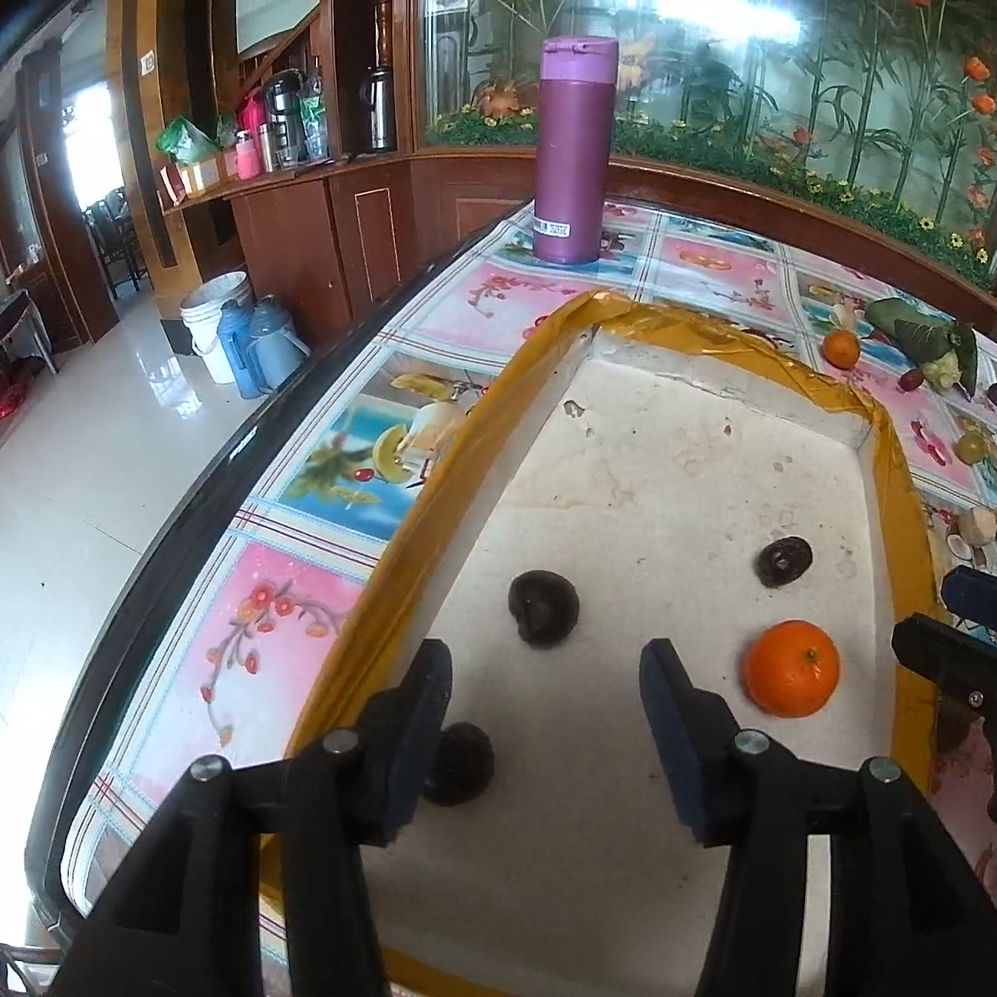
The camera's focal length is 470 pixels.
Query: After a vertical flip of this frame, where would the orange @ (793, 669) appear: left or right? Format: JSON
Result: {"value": "right"}
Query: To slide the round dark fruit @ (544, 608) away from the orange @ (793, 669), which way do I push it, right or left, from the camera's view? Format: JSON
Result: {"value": "left"}
